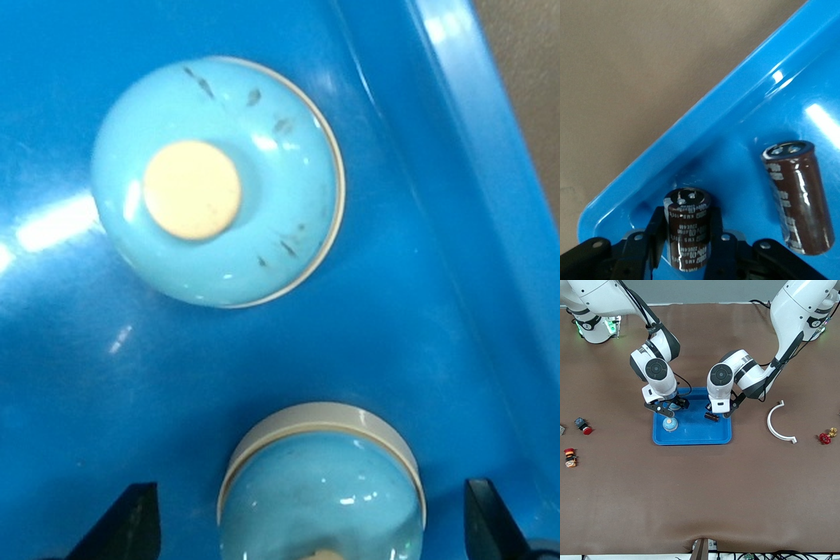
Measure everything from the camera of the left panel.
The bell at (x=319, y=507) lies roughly 3.2 cm from the fingertips.
